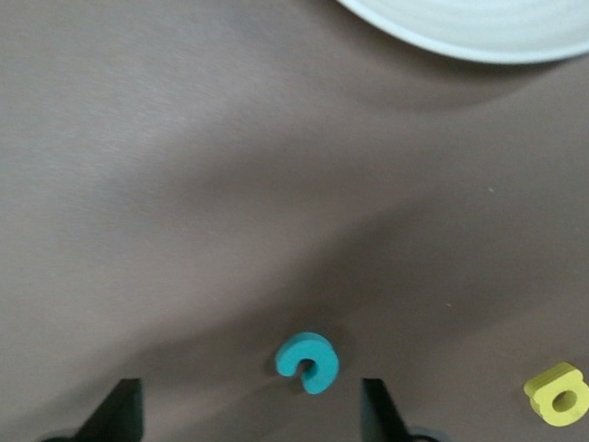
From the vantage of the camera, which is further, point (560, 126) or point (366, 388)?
point (560, 126)

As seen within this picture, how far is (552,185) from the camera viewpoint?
18.4cm

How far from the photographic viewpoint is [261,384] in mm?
183

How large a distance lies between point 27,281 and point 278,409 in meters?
0.116

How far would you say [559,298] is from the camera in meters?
0.193

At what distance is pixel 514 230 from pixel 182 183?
0.139 meters

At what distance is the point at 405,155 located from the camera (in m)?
0.174

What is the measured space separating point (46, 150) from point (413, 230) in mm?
146

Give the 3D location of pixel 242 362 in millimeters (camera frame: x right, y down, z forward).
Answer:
(-22, 60, 181)

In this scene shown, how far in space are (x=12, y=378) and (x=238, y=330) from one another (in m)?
0.094

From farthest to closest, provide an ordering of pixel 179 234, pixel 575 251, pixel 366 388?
pixel 575 251
pixel 179 234
pixel 366 388

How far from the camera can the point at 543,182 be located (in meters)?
0.183

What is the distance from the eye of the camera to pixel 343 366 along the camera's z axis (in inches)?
7.36

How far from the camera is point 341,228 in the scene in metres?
0.176

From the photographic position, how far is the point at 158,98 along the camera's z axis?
15.9 centimetres

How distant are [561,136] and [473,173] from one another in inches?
1.56

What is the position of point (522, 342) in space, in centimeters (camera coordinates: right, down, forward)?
(10.2, 5.4, 19.5)

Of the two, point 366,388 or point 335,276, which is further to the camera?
point 335,276

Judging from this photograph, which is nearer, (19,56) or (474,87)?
(19,56)

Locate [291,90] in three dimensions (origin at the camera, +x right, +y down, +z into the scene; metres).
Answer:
(-0.001, -0.049, 0.164)

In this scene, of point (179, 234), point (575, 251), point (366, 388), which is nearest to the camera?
point (366, 388)

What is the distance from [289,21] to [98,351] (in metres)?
0.149

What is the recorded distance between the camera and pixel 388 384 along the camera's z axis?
19.1cm
